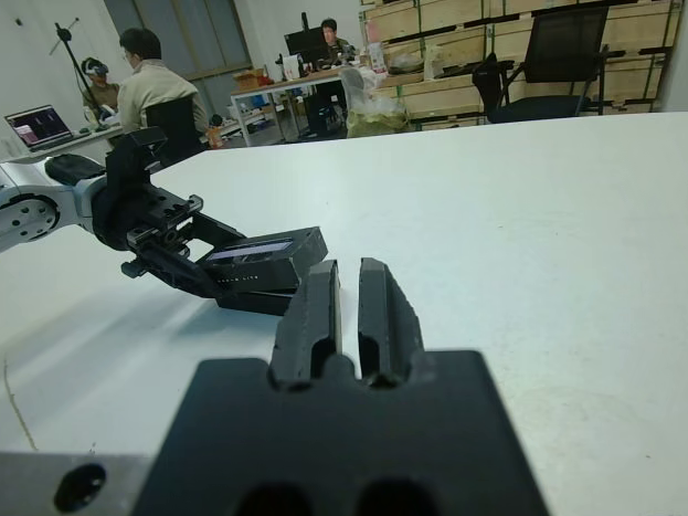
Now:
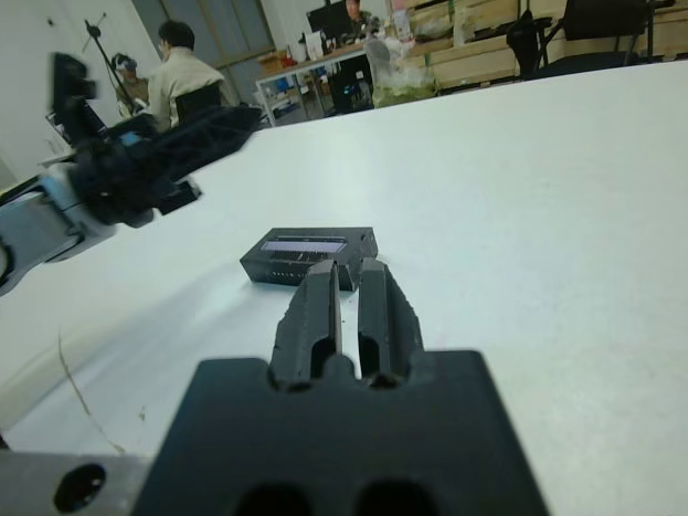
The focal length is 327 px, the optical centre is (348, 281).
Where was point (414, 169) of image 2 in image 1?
[383, 199]
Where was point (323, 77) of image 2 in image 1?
[298, 98]
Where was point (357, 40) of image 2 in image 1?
[333, 66]
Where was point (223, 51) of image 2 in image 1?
[198, 64]
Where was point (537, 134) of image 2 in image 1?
[496, 174]
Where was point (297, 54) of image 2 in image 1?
[274, 74]
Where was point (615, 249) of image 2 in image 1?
[562, 288]
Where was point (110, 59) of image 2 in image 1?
[80, 62]
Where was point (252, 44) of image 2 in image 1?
[228, 60]
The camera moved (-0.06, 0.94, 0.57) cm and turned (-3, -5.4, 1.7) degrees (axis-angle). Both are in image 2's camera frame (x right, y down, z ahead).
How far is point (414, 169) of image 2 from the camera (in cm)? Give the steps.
Match in image 1: (383, 199)
Lens distortion: small
With the camera's turn undone = (383, 199) rotated by (3, 5.4, -1.7) degrees = (413, 178)
Shift in y = 178 - 169 = 9 px, too small to triangulate
Estimated depth ~ 41.4 cm
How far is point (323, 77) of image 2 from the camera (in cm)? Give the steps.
Match in image 1: (298, 98)
Lens distortion: small
With the camera's turn undone = (298, 98) rotated by (3, 5.4, -1.7) degrees = (322, 78)
Shift in x = 322 - 323 = -1 px, too small to triangulate
Estimated depth ~ 400.7 cm
